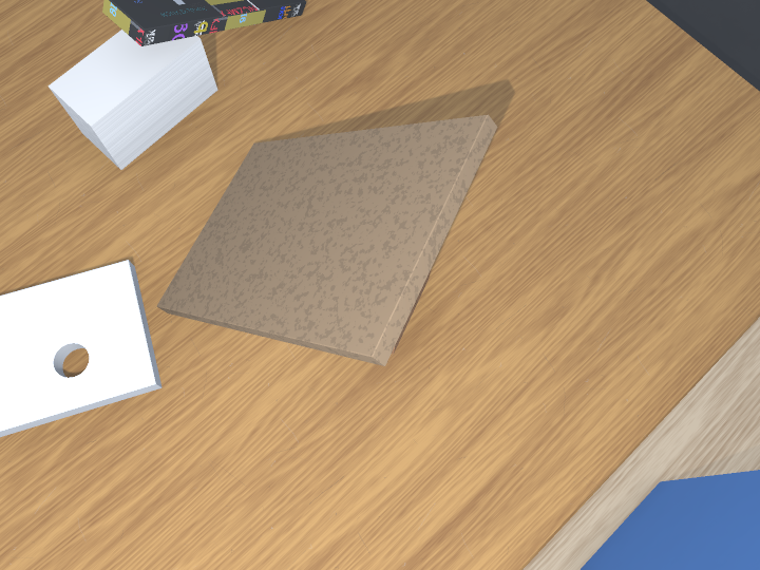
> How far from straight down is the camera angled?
19°
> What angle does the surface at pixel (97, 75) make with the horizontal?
0°
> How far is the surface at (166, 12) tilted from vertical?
57°
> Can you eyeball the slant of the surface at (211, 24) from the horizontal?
90°
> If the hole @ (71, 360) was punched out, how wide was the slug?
24 millimetres
